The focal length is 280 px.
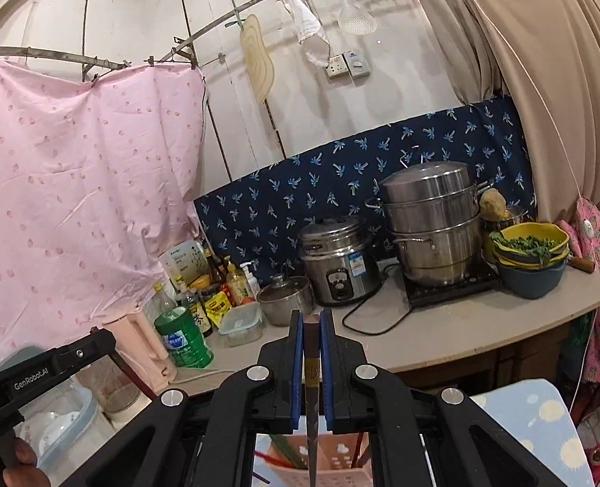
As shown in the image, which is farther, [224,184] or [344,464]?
[224,184]

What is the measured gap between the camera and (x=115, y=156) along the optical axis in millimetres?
843

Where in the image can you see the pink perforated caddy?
[332, 470]

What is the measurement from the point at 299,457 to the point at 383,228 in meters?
0.893

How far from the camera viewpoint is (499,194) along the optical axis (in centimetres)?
70.2

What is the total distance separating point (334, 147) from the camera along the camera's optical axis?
3.272 ft

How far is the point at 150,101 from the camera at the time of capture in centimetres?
91.2

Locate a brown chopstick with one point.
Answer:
[311,419]

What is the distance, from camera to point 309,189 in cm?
107.2

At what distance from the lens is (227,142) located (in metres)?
1.215

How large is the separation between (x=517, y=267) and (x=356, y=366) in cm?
68.3

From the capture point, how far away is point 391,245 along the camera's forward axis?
1076mm

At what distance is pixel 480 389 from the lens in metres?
0.688

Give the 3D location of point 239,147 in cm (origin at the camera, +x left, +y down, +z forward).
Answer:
(28.3, -44.6, 120.9)

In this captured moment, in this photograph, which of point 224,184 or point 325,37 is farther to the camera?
point 224,184

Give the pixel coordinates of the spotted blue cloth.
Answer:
[534,423]

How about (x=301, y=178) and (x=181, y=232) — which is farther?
(x=181, y=232)

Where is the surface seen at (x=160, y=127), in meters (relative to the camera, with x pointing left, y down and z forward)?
(0.580, -0.480, 0.972)

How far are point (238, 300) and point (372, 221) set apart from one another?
0.612m

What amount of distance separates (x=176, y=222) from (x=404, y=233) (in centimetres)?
90.8
